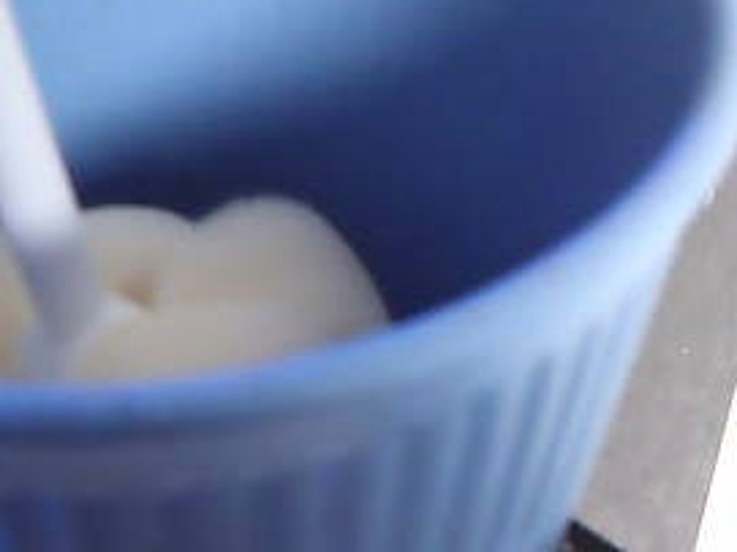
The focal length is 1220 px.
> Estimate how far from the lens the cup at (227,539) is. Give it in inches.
Estimated at 2.6 inches.
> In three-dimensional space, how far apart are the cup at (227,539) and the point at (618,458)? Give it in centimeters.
approx 60.0 centimeters
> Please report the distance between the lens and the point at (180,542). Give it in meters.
The point at (180,542) sits about 0.065 meters away.
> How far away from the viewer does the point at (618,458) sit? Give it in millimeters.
646 millimeters.
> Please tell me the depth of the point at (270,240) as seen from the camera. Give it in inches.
Its depth is about 5.0 inches.
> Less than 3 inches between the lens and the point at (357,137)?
No.
